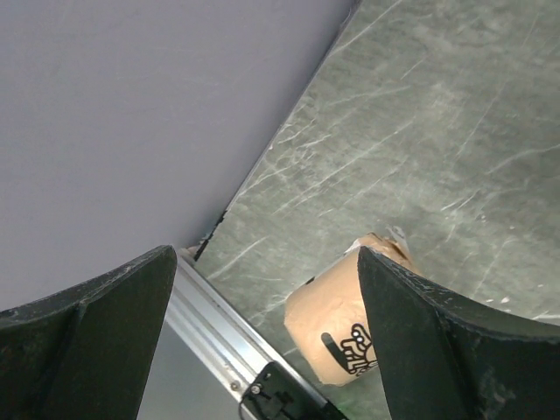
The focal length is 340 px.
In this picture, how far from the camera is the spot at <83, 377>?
approximately 0.073 m
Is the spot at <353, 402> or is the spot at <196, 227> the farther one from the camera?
the spot at <196, 227>
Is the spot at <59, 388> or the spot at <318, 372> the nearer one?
the spot at <59, 388>
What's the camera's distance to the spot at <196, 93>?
approximately 0.328 m
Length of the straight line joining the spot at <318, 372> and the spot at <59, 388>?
approximately 0.273 m
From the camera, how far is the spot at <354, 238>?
approximately 0.397 m
